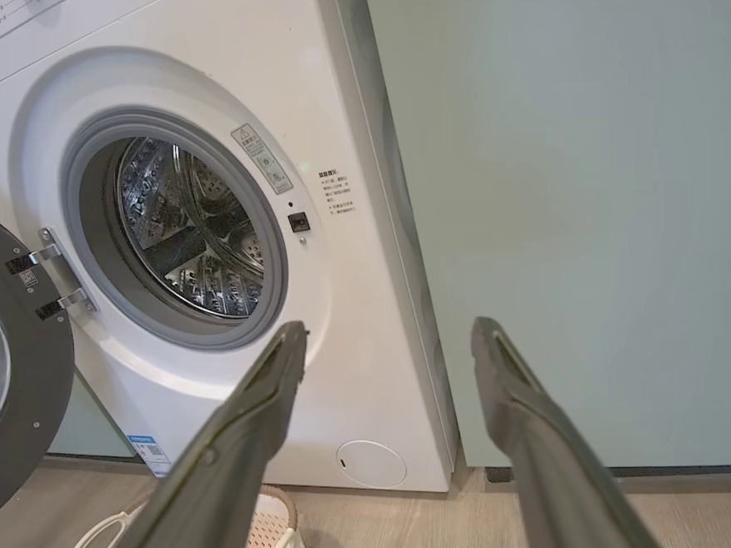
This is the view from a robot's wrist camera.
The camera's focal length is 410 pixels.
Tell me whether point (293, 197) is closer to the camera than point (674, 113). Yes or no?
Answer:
no
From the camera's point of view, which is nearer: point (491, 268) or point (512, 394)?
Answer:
point (512, 394)
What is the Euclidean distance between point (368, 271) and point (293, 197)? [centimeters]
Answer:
12.1
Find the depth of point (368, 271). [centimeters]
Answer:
46.7
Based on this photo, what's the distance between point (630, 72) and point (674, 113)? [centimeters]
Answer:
5.5
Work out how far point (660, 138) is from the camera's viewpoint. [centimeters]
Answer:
34.0
